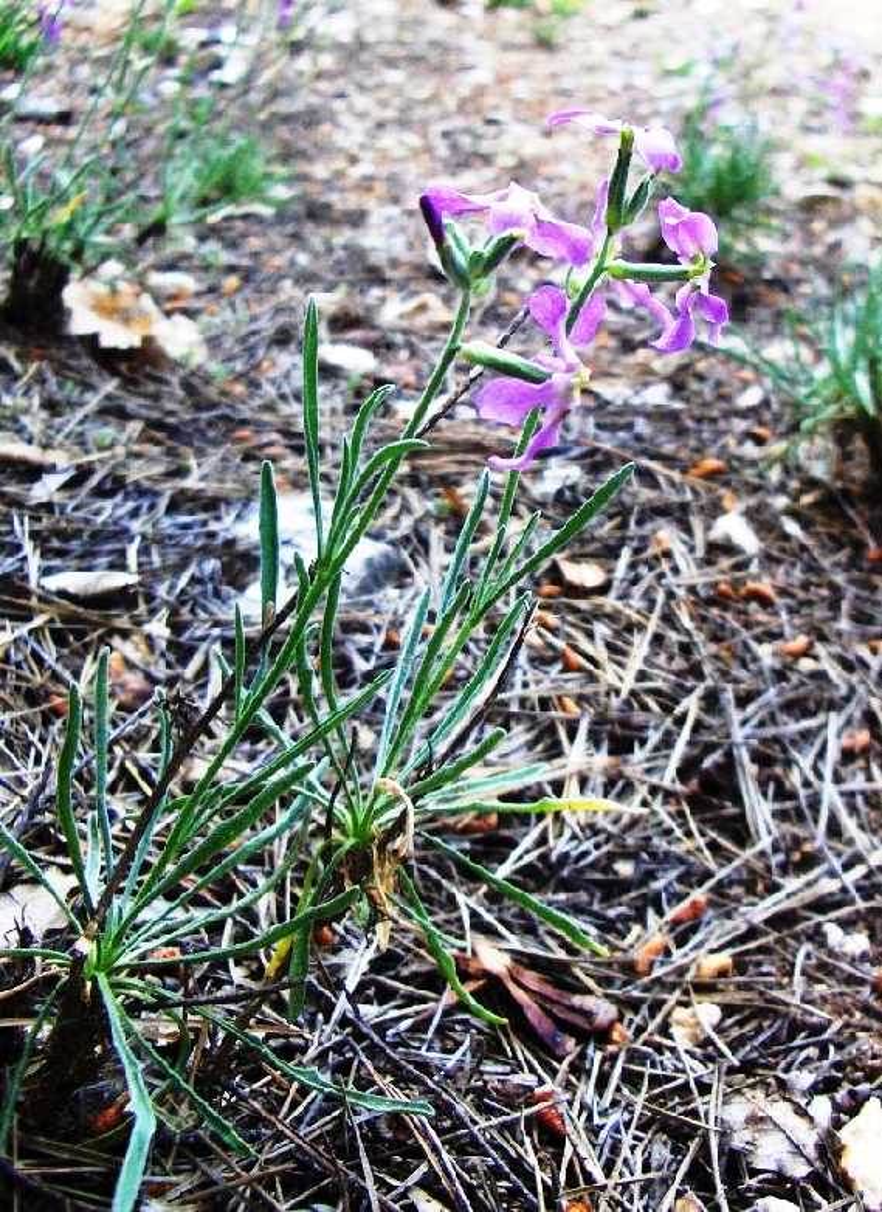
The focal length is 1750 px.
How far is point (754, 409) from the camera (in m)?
0.576
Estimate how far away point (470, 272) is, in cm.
26.1
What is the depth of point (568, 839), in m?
0.389
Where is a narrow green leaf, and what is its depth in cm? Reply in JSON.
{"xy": [313, 417], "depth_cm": 28.5}
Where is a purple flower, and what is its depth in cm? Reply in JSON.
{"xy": [554, 386], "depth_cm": 25.3}
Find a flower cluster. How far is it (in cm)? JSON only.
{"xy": [582, 276], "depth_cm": 27.3}
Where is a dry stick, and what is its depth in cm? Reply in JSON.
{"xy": [179, 760], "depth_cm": 26.9}
